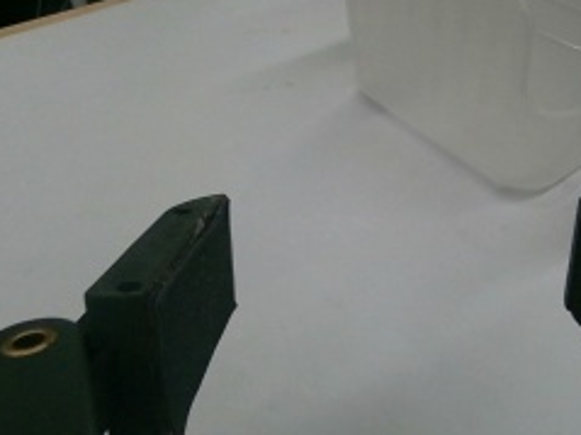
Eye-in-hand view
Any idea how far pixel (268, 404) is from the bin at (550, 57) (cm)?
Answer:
26.6 cm
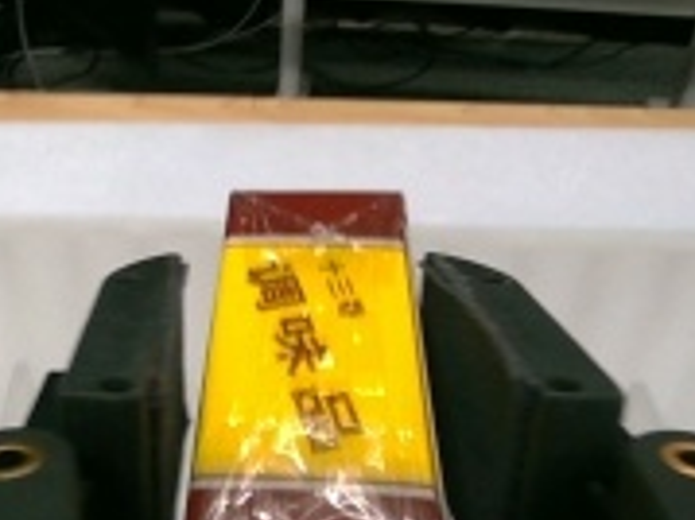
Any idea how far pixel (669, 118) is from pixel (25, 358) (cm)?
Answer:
34.7 cm
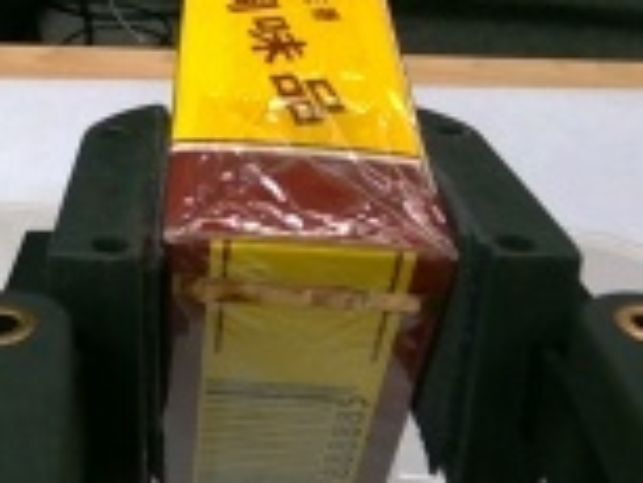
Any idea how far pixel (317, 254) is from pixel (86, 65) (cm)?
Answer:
43.4 cm
